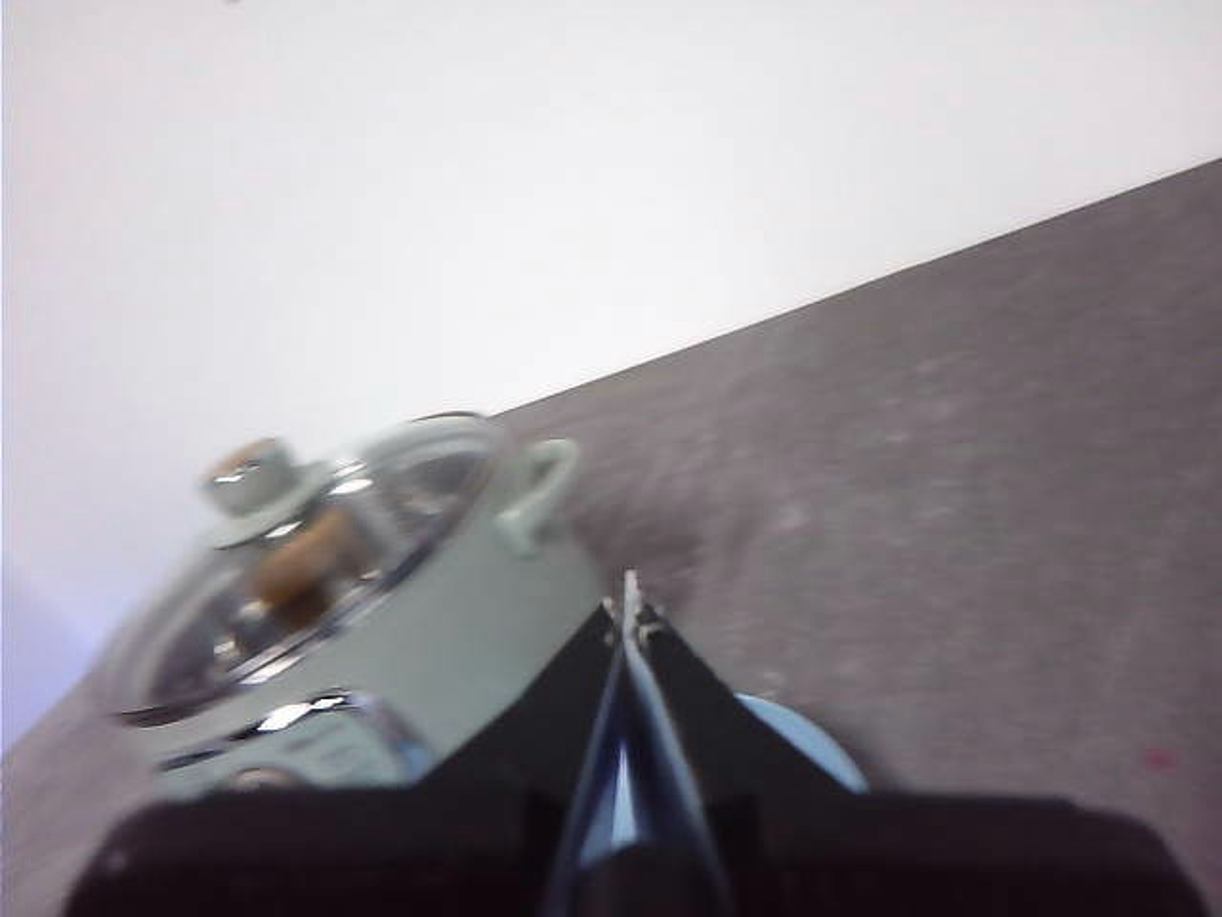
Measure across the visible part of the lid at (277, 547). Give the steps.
Actual span ≈ 23.1 cm
Opposite edges: (104, 667), (472, 414)
Span in pixels = √((472 - 104)² + (667 - 414)²) = 447 px
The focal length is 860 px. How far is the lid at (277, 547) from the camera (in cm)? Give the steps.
Distance from the camera = focal length · actual span / span in pixels = 860 · 23.1 / 447 = 44.4 cm
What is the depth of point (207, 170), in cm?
87.6
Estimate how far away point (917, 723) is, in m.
0.35
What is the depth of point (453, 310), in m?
0.91
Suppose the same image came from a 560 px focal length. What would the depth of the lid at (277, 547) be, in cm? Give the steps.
Distance from the camera = focal length · actual span / span in pixels = 560 · 23.1 / 447 = 28.9 cm
